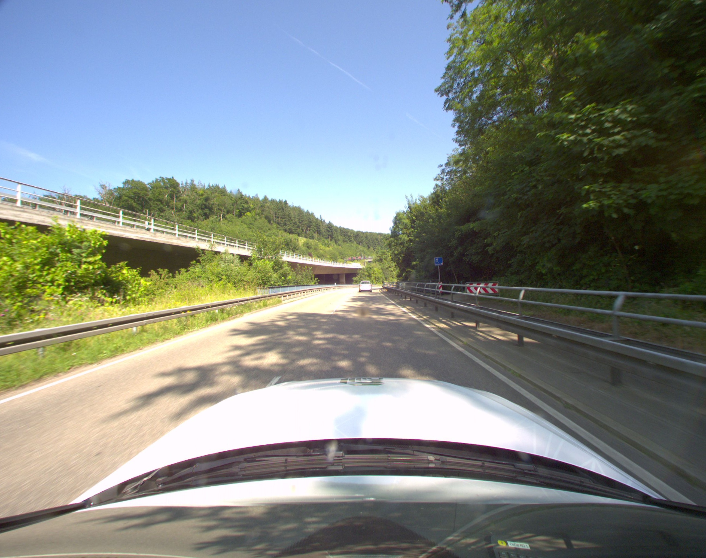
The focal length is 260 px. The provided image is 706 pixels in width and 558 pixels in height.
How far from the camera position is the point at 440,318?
9.42m

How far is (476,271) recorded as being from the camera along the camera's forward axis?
1156 inches

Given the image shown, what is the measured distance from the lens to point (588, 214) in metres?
6.09

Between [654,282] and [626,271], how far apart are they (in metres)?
0.75

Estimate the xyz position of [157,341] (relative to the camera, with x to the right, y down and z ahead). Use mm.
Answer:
(-5103, 1597, 6707)

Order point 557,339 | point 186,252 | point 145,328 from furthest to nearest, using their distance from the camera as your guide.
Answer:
point 186,252 → point 145,328 → point 557,339

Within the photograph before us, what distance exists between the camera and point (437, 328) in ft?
26.3

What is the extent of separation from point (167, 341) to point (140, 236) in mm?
15246

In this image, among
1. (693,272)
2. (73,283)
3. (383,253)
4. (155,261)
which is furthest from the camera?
(383,253)

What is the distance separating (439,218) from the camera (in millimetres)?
26597

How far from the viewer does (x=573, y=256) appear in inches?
350

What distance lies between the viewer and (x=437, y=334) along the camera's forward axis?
7215mm

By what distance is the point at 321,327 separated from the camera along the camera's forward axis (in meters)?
8.52

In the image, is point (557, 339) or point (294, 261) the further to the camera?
point (294, 261)

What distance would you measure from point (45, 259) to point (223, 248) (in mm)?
17127

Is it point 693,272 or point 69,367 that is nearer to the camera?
point 69,367

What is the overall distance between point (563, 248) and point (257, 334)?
393 inches

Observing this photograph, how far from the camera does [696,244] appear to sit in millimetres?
7034

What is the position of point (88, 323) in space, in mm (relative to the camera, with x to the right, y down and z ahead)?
(-6085, 1019, 5970)

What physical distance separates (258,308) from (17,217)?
10.8 meters

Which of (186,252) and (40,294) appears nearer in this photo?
(40,294)

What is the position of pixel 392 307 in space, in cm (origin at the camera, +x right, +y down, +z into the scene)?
(187, 160, 1433)

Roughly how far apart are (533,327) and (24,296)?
14.1m
